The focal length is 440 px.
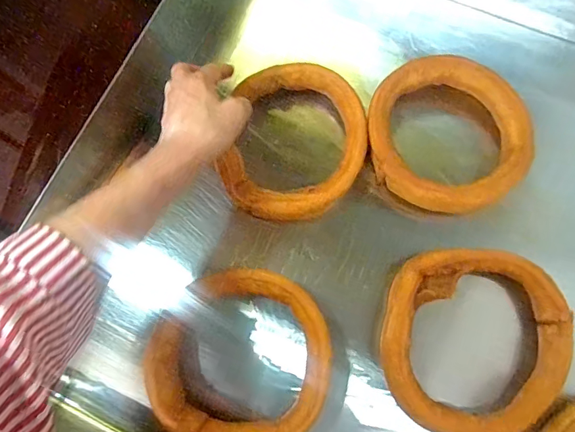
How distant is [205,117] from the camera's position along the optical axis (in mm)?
364

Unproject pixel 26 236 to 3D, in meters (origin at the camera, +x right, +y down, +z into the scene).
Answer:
(-0.160, 0.013, 0.269)

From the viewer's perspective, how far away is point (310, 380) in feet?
1.34

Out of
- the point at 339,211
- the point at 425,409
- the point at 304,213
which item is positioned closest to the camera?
the point at 425,409

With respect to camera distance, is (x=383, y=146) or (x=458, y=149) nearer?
(x=383, y=146)

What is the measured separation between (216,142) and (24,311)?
191 millimetres

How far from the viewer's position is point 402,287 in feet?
1.42

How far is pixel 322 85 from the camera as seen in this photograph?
48.7cm

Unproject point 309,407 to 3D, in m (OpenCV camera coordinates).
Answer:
(0.020, 0.174, 0.399)

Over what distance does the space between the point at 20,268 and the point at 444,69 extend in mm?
440

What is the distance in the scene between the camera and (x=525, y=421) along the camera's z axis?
39.3cm

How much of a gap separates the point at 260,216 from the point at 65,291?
0.22 m

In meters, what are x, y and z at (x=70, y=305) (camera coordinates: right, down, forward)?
(-0.137, 0.056, 0.276)

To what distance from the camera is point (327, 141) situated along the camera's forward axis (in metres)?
0.52

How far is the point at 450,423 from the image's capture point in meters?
0.39

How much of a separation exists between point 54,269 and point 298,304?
22.6 cm

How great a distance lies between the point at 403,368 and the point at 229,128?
27.0 centimetres

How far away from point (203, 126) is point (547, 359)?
0.38 metres

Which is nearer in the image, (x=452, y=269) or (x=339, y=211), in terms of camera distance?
(x=452, y=269)

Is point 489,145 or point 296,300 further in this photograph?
point 489,145

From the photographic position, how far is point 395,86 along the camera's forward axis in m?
0.48

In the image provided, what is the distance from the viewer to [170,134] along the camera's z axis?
0.36 m

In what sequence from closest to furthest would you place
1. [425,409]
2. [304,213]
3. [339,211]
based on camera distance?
[425,409] < [304,213] < [339,211]
